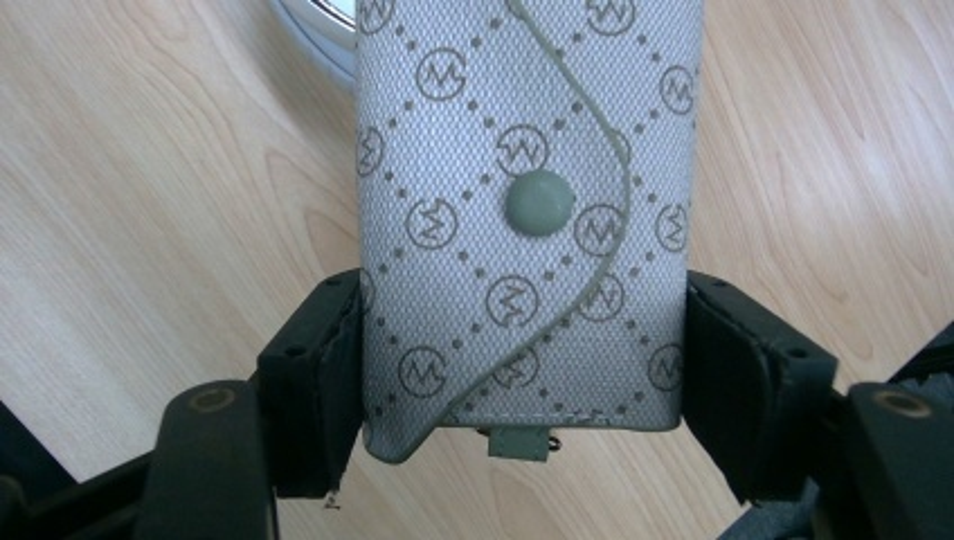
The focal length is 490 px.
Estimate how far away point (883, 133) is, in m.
0.29
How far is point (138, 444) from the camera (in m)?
0.19
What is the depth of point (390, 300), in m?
0.08
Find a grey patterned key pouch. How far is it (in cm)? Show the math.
Pixel: (525, 212)
Edges: (363, 231), (685, 231)
Apparent span = 685 - 363 = 322 px
Real span ≈ 5.3 cm
Distance = focal length * real span / apparent span = 490 * 5.3 / 322 = 8.1 cm
